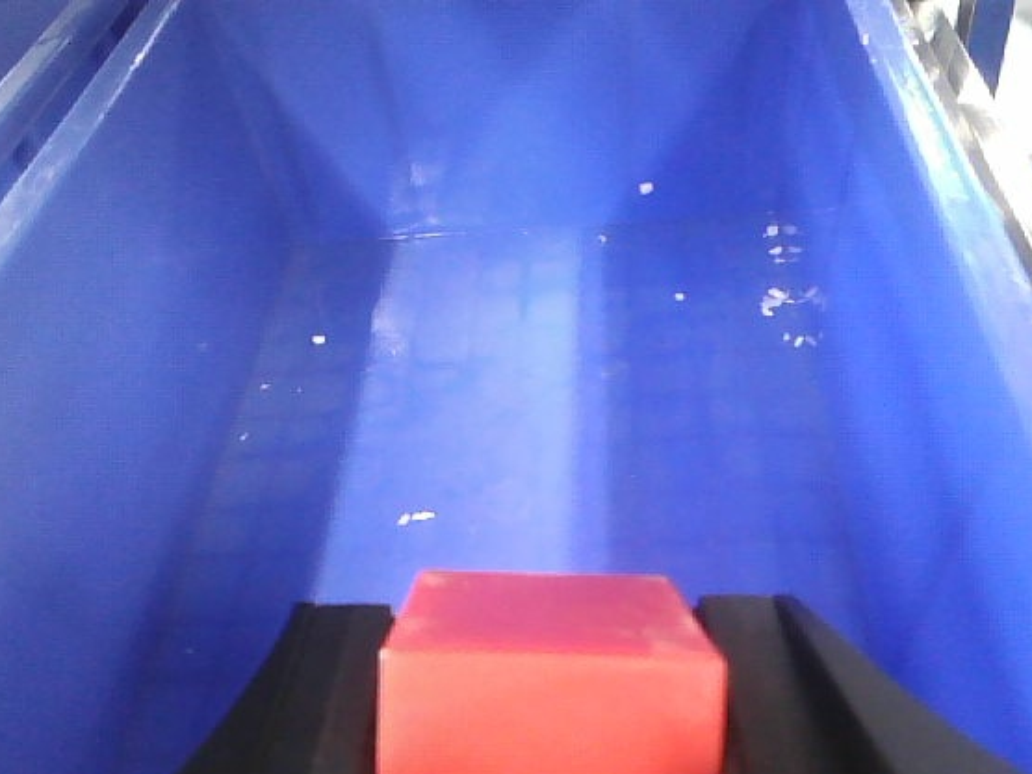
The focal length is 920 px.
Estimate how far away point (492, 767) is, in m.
0.090
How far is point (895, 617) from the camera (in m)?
0.352
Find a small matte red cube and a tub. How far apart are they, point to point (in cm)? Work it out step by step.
Small matte red cube: pixel (552, 743), depth: about 9.0 cm
Tub: pixel (117, 374), depth: about 39.1 cm
Difference across the image: about 18.5 cm
Depth difference = 39.1 - 9.0 = 30.1 cm
Distance = sqrt(difference across the image^2 + depth difference^2) = sqrt(18.5^2 + 30.1^2) = 35.3 cm
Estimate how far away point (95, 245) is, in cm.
38.2
